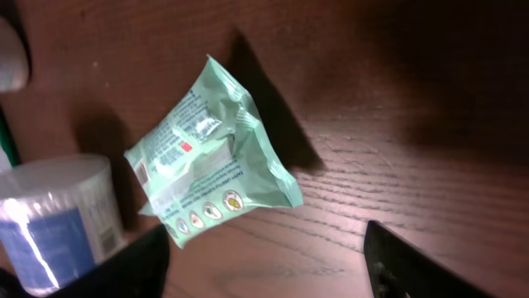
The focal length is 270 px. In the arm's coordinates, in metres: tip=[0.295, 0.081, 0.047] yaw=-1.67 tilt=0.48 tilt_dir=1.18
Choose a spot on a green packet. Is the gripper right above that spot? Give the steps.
Green packet: pixel (212, 174)
Going straight down, the gripper lands at: (303, 194)
Offset right in the picture ≈ -0.048 m
Offset up in the picture ≈ 0.005 m
Picture right, in the arm's axes = (cos(yaw), sin(yaw)) = (cos(-1.67), sin(-1.67)) = (-0.099, -0.995)
Picture up, in the arm's axes = (-sin(yaw), cos(yaw)) = (0.995, -0.099)
Move = offset right × picture right + offset up × picture up = -0.048 × (-0.099, -0.995) + 0.005 × (0.995, -0.099) = (0.010, 0.047) m
Target = tip + move = (0.295, 0.081) + (0.010, 0.047) = (0.305, 0.128) m
Length of the move = √(0.010² + 0.047²) = 0.048 m
Lined up (within 0.02 m)? 0.048 ≥ 0.02, so no
